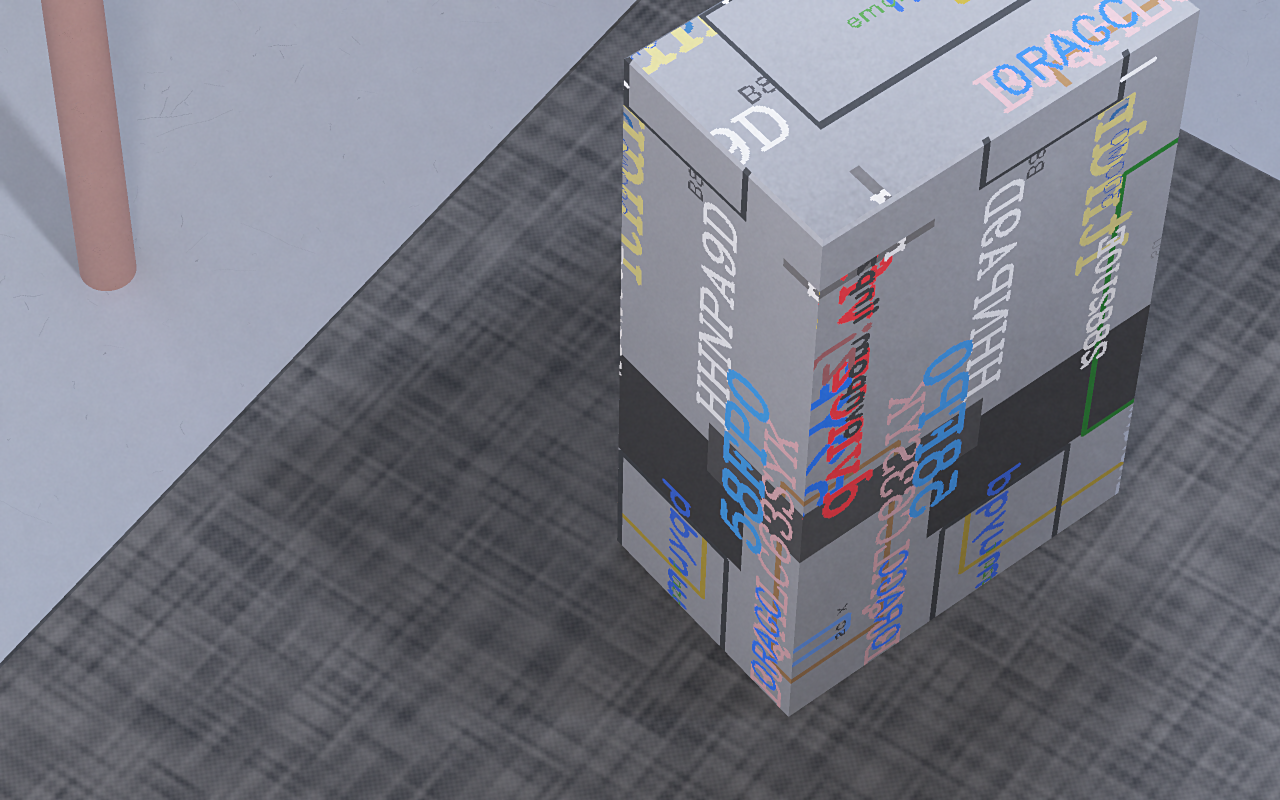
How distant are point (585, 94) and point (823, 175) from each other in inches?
9.66

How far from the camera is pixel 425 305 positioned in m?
1.075

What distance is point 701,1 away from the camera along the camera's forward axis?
3.727 ft

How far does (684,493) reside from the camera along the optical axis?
98.7 centimetres

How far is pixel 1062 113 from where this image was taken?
2.946ft

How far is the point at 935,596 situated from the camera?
3.325ft

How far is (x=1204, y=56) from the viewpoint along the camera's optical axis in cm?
226.1

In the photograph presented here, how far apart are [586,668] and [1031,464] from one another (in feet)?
0.367

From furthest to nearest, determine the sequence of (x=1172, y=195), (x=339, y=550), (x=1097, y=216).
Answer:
(x=1172, y=195) > (x=339, y=550) > (x=1097, y=216)

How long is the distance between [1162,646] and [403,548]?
0.177 meters

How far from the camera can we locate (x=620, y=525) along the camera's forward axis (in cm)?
102.7

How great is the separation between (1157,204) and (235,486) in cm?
23.3

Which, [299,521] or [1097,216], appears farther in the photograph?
[299,521]

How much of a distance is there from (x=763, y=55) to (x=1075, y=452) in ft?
0.522

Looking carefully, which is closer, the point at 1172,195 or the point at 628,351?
the point at 628,351

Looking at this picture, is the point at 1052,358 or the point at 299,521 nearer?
the point at 1052,358

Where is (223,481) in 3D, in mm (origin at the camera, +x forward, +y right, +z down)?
(1043, -98, 19)

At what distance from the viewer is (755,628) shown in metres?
0.993

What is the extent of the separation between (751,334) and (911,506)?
7.8cm

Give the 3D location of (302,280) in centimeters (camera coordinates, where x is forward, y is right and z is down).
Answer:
(216.6, -16.5, -5.9)

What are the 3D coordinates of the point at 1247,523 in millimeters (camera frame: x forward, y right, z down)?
(1039, 143, 29)

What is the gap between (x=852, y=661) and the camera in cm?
100.7

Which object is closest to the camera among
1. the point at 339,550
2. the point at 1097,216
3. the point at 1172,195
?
the point at 1097,216
